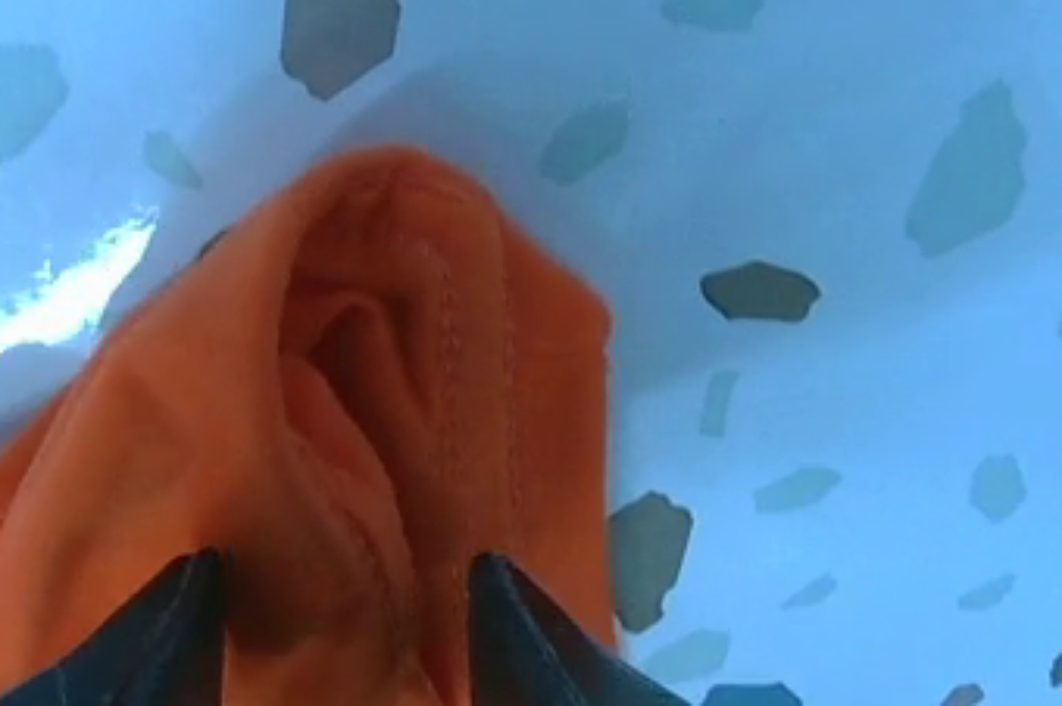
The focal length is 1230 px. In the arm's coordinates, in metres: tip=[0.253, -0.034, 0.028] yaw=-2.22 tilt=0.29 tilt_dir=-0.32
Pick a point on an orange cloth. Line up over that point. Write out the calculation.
Orange cloth: pixel (360, 401)
Where the gripper would land: (341, 585)
Offset right in the image ≈ 0.002 m
Offset up in the image ≈ 0.018 m
Image right, in the arm's axes = (cos(yaw), sin(yaw)) = (cos(-2.22), sin(-2.22)) = (-0.605, -0.797)
Image up, in the arm's axes = (-sin(yaw), cos(yaw)) = (0.797, -0.605)
Move = offset right * image right + offset up * image up = 0.002 * (-0.605, -0.797) + 0.018 * (0.797, -0.605) = (0.013, -0.012) m
Goal = tip + move = (0.253, -0.034) + (0.013, -0.012) = (0.266, -0.046) m
Length of the move = sqrt(0.013^2 + (-0.012)^2) = 0.018 m
Already lined up (within 0.02 m)? 0.018 < 0.02, so yes
